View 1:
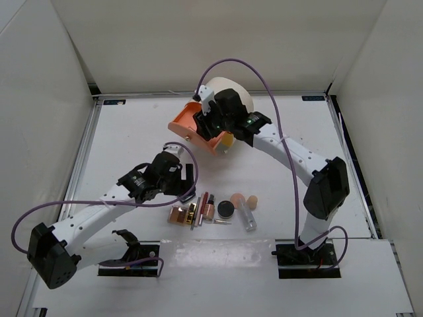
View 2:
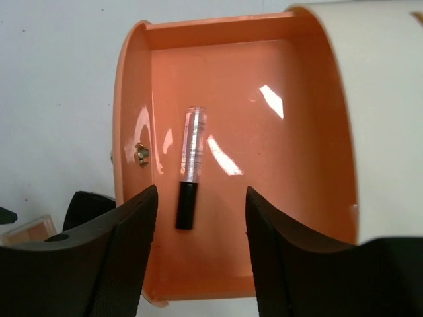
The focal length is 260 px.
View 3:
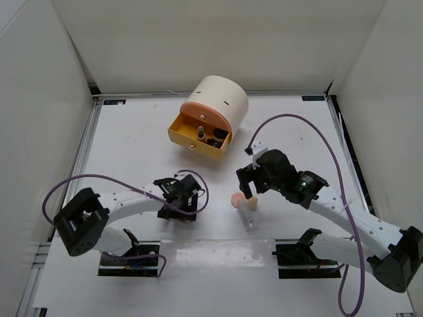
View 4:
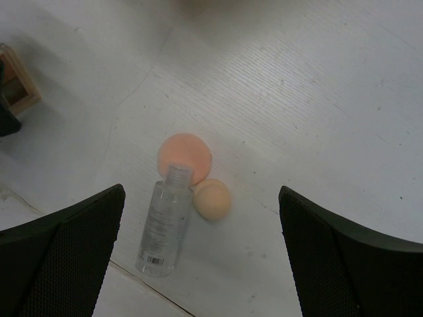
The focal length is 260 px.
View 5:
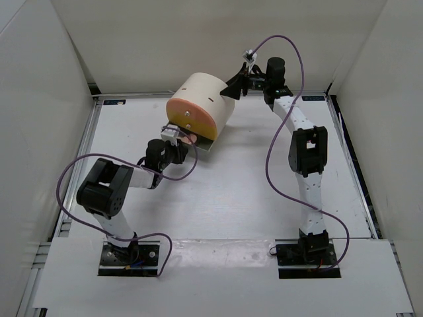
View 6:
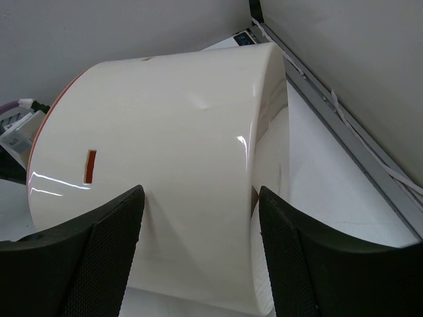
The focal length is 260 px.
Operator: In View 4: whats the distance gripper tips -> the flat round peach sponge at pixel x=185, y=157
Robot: Approximately 0.131 meters.
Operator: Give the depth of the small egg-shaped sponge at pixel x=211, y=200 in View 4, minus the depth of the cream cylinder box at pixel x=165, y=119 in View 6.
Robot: 0.092 meters.
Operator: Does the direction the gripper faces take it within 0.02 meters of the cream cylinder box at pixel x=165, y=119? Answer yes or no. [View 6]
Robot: No.
